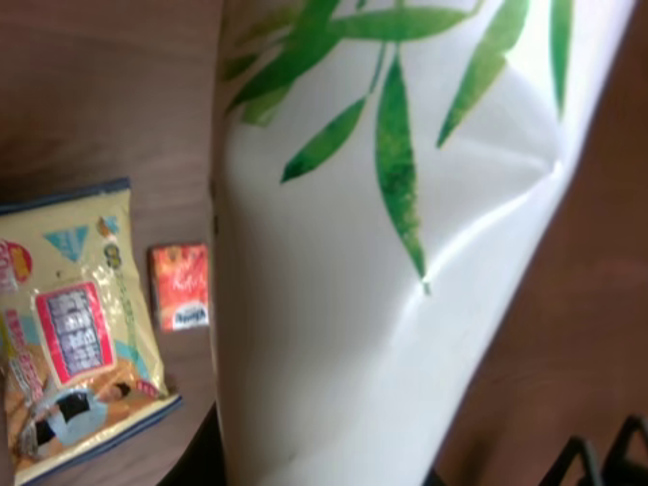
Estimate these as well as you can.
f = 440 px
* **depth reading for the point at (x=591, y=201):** 75.9 cm
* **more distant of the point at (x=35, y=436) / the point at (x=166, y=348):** the point at (x=166, y=348)
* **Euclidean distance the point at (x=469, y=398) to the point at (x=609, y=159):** 48.2 cm
